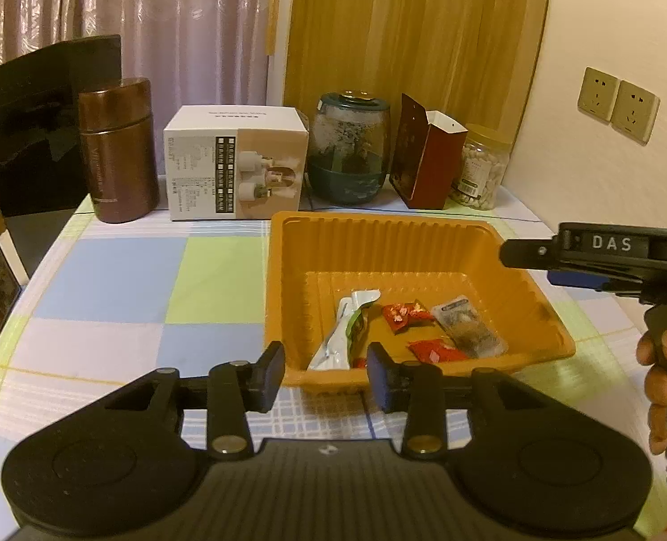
depth from camera for pixel (x=120, y=164)
In centimeters, please. Just the number.
=> 35.6
Depth to pixel (x=216, y=352), please. In centimeters, please. Just the number.
=> 27.6
How far is pixel (x=522, y=110) from where the picture was taken? In centimeters, please. Just the number.
=> 57.3
